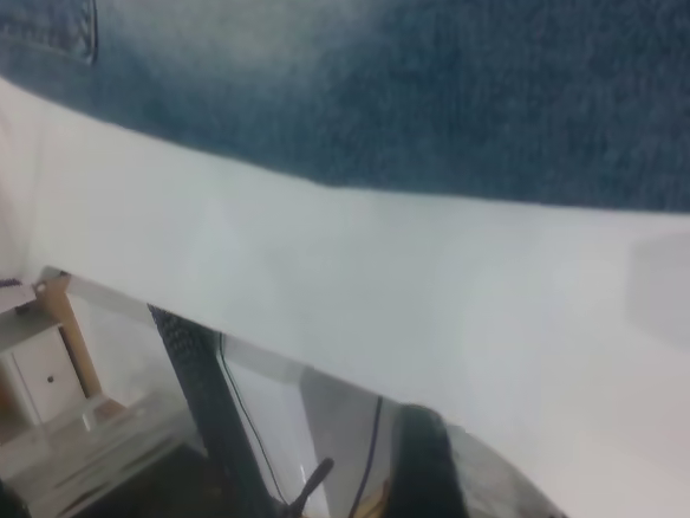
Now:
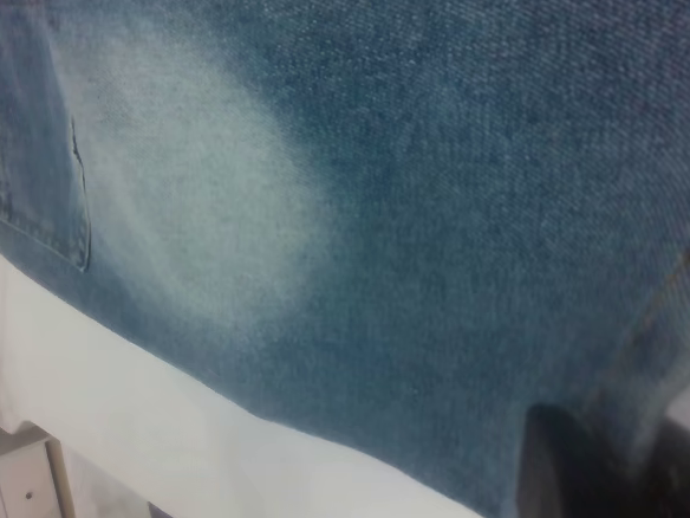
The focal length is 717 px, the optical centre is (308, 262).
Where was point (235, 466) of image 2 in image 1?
[292, 261]
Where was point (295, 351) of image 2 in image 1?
[370, 91]
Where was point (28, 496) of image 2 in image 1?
[50, 379]
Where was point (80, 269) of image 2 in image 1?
[87, 60]
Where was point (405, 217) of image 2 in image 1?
out of view
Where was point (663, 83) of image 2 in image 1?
out of view
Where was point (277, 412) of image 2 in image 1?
[346, 177]
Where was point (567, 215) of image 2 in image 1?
out of view
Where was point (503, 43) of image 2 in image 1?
out of view
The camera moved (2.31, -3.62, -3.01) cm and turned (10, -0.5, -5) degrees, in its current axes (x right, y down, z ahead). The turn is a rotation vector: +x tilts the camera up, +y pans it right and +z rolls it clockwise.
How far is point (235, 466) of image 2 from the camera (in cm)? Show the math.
Match in image 1: (292, 261)
Lens distortion: small
With the camera's turn undone = (292, 261) rotated by (-10, 0.5, 5) degrees = (293, 386)
Parallax in y = 386 - 466 = -80 px
Pixels from centre = 386 - 262 = 124 px
Depth = (focal length * move down - pixels from centre * move ahead) / parallax = (717 * (-3.62) - 124 * (-3.01)) / (-80) = (-2595.54 - (-373.24)) / (-80) = -2222.3 / (-80) = 27.8 cm
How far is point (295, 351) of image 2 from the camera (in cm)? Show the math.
Match in image 1: (370, 91)
Lens distortion: small
With the camera's turn undone = (370, 91) rotated by (-10, 0.5, 5) degrees = (384, 225)
Parallax in y = 225 - 351 = -126 px
Pixels from centre = 225 - 262 = -37 px
Depth = (focal length * move down - pixels from centre * move ahead) / parallax = (717 * (-3.62) - (-37) * (-3.01)) / (-126) = (-2595.54 - 111.37) / (-126) = -2706.91 / (-126) = 21.5 cm
